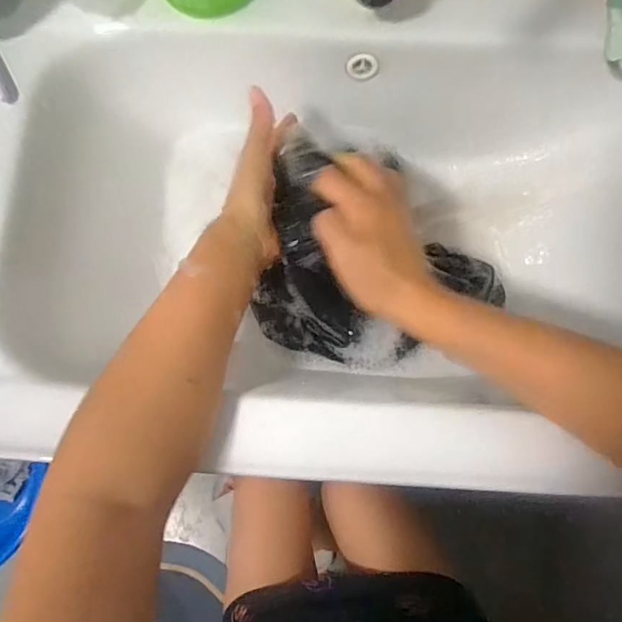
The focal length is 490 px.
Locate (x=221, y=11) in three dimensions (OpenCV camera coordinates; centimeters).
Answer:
(-7.5, -24.1, 43.2)

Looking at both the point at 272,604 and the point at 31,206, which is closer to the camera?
the point at 31,206

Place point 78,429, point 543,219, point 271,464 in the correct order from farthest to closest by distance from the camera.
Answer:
point 543,219 > point 271,464 > point 78,429

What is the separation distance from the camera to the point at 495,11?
1.505ft

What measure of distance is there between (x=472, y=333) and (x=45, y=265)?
12.96 inches

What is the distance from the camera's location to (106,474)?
10.28 inches

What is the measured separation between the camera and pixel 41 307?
14.83 inches

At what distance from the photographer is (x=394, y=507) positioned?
24.07 inches

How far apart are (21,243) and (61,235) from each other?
36 millimetres

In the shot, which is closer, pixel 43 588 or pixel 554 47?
pixel 43 588

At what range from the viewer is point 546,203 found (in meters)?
0.51

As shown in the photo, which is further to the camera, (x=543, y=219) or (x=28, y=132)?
(x=543, y=219)

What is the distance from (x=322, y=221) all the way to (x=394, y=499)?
410mm

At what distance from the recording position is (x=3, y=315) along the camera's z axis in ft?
1.16

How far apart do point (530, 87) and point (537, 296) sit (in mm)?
188

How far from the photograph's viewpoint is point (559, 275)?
0.49m

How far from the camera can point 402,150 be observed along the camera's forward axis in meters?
0.54

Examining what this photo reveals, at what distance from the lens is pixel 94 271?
426mm

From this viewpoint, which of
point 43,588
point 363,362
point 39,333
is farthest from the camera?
point 363,362

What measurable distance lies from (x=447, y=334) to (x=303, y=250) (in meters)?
0.14

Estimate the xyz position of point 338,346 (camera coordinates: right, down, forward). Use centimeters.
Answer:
(2.3, 3.3, 42.5)

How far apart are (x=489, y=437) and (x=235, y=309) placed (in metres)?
0.20

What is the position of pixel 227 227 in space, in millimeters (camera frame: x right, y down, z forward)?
(-63, -59, 369)
